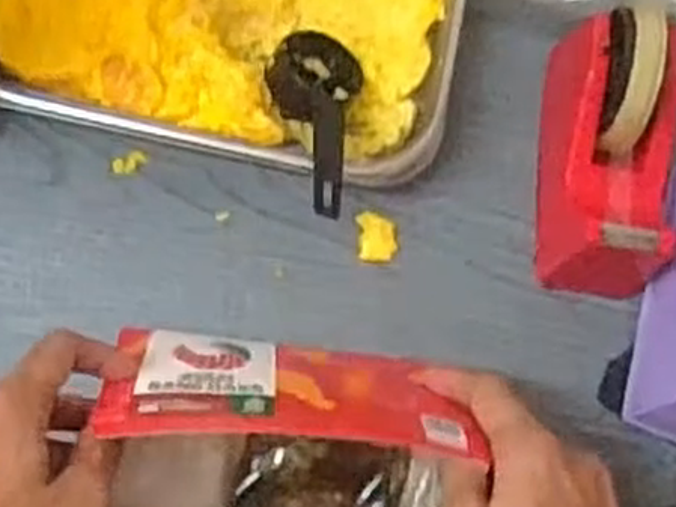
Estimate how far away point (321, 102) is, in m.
0.62
